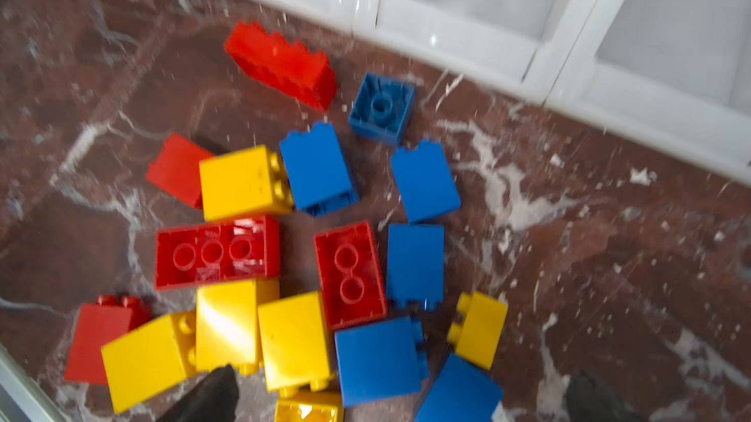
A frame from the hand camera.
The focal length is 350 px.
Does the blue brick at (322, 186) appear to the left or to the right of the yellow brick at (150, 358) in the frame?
right

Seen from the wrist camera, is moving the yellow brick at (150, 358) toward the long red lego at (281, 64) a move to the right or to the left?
right

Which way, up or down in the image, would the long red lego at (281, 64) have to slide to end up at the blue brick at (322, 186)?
down

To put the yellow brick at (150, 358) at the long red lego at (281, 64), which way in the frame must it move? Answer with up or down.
up

